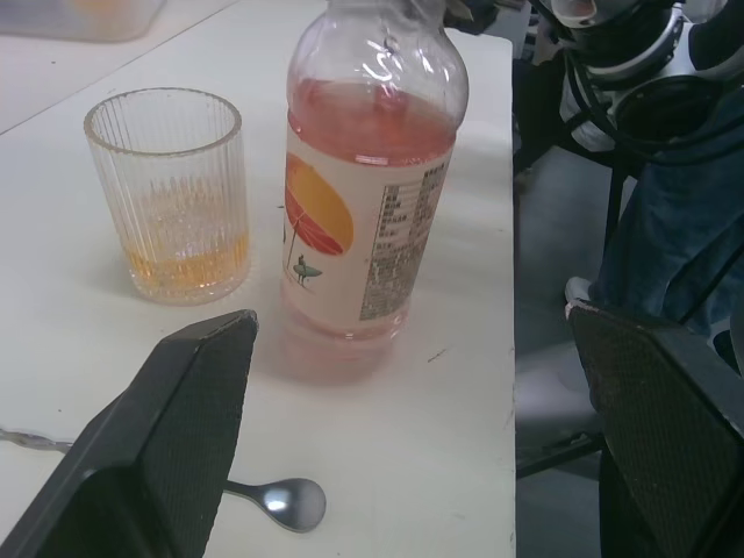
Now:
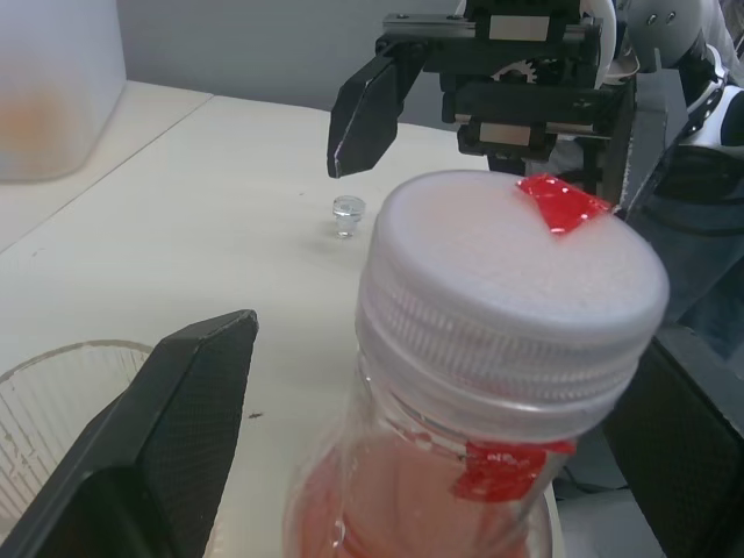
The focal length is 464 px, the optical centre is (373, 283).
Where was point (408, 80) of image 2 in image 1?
out of view
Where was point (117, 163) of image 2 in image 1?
[174, 36]
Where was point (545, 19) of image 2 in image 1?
out of view
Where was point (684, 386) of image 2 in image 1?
on the gripper
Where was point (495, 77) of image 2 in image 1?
out of view
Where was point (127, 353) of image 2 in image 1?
[197, 100]
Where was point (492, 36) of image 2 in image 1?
out of view
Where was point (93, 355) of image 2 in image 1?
[174, 98]
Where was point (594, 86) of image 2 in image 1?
out of view
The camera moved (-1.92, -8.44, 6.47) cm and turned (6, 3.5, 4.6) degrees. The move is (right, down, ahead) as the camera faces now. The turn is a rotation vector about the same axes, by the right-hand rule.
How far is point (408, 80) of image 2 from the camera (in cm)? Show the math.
In image 1: out of view, so can't triangulate
Depth ≈ 16.0 cm
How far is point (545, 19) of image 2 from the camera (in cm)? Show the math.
In image 1: out of view, so can't triangulate
Depth ≈ 14.2 cm
